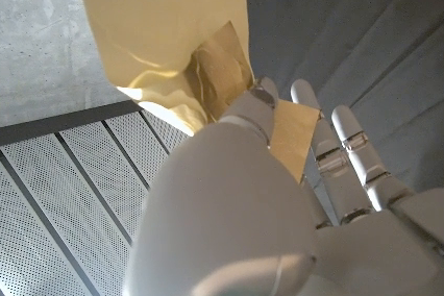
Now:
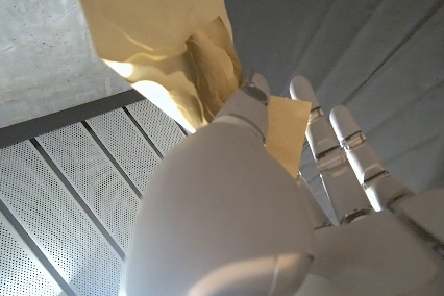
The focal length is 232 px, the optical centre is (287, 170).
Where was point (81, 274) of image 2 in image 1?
out of view
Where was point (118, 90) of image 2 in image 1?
[98, 103]
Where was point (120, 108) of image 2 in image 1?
[98, 122]
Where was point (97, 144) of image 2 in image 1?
[69, 157]
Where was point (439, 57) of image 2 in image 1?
[410, 98]
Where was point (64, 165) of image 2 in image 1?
[29, 178]
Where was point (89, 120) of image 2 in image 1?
[63, 132]
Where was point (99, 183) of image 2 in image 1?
[67, 199]
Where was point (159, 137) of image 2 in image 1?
[138, 153]
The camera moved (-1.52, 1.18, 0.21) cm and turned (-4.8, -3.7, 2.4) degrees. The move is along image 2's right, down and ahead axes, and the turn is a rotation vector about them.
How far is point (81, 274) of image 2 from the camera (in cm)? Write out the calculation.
In image 1: out of view, so can't triangulate
Depth: about 92.2 cm
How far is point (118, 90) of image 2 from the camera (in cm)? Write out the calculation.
In image 1: (98, 103)
Lens distortion: small, but non-square pixels can throw off triangulation
Depth: about 126.6 cm
